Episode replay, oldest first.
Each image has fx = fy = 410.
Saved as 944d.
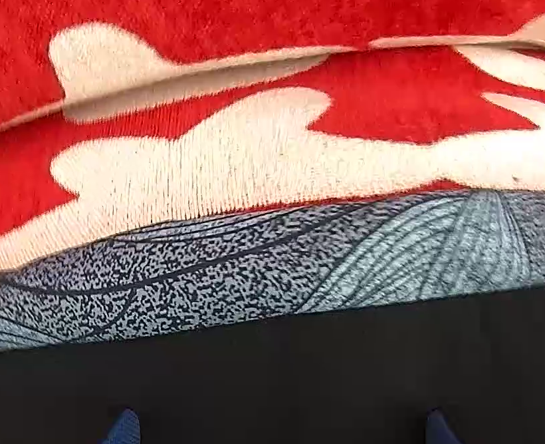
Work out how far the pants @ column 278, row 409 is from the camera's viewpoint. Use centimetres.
The pants @ column 278, row 409 sits about 10.8 cm away.
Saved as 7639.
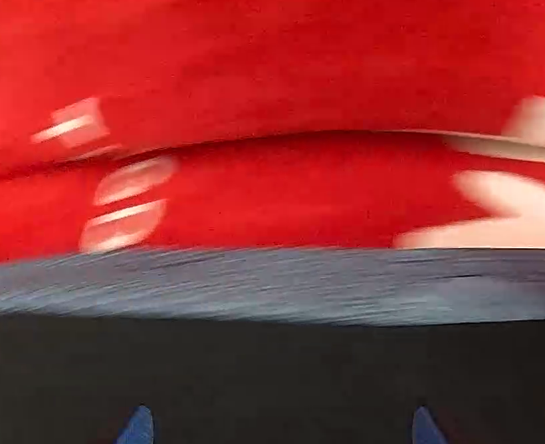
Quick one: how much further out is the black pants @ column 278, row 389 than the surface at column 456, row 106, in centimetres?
Looks like 2.9 cm.
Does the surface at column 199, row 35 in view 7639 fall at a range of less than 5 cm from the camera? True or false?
False
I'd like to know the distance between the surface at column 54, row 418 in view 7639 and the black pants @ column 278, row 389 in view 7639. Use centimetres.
About 11.9 cm.
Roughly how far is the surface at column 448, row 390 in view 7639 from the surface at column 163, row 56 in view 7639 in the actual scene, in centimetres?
I'd say 18.0 cm.
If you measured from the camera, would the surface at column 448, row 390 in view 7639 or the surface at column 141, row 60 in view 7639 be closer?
The surface at column 141, row 60 in view 7639 is closest.
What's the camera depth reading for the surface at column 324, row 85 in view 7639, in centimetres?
Maybe 13.9 cm.
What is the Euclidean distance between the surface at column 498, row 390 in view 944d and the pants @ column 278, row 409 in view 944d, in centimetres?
I get 6.7 cm.
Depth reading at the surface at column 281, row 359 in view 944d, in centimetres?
About 11.5 cm.
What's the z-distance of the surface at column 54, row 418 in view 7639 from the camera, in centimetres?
The surface at column 54, row 418 in view 7639 sits about 17.1 cm away.
